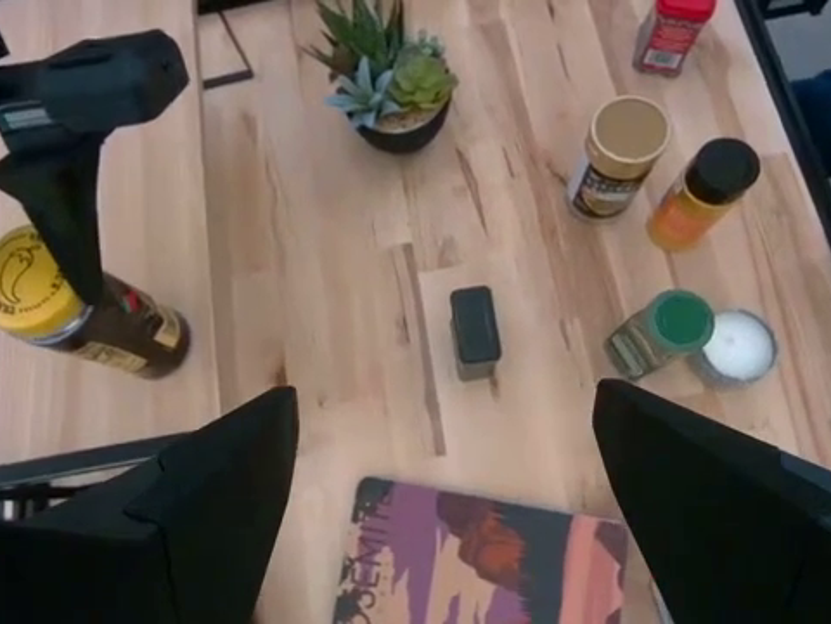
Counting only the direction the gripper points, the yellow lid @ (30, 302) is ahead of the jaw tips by 12.8 cm.
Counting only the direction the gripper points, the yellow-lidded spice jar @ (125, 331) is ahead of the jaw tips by 17.7 cm.
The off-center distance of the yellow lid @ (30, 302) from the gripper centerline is 16.7 cm left.
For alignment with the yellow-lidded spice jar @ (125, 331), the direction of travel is left.
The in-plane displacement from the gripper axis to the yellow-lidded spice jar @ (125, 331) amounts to 15.4 cm left and 5.2 cm down.
